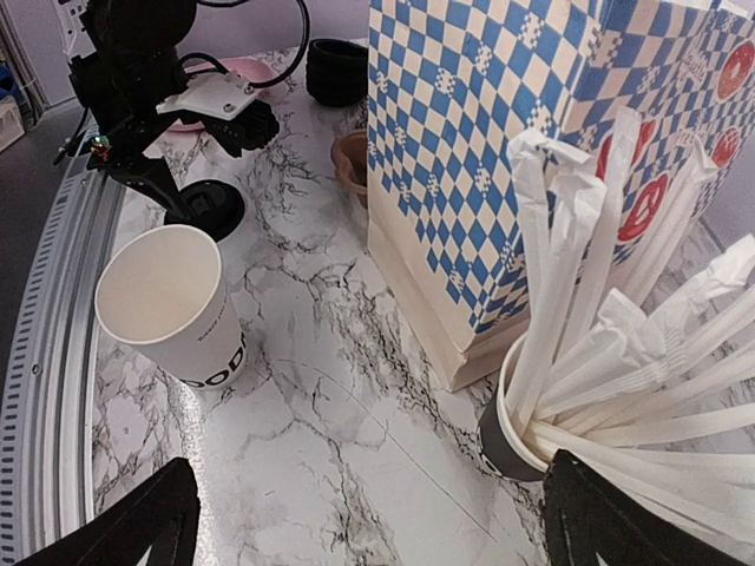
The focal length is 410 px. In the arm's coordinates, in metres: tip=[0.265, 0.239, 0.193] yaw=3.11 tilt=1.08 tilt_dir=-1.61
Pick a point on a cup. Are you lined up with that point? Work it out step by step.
Cup: pixel (175, 307)
Going straight down, the gripper lands at: (366, 518)
Error right in the image ≈ -0.137 m
Error up in the image ≈ 0.131 m
Image right, in the arm's axes = (cos(yaw), sin(yaw)) = (cos(3.11), sin(3.11)) = (-1.000, 0.032)
Image up, in the arm's axes = (-sin(yaw), cos(yaw)) = (-0.032, -1.000)
Move = error right · image right + error up · image up = -0.137 · (-1.000, 0.032) + 0.131 · (-0.032, -1.000) = (0.133, -0.135) m
New position = tip + move = (0.265, 0.239) + (0.133, -0.135) = (0.398, 0.104) m
Length of the move = √(0.133² + (-0.135)²) = 0.190 m
Lined up (within 0.02 m)? 0.190 ≥ 0.02, so no
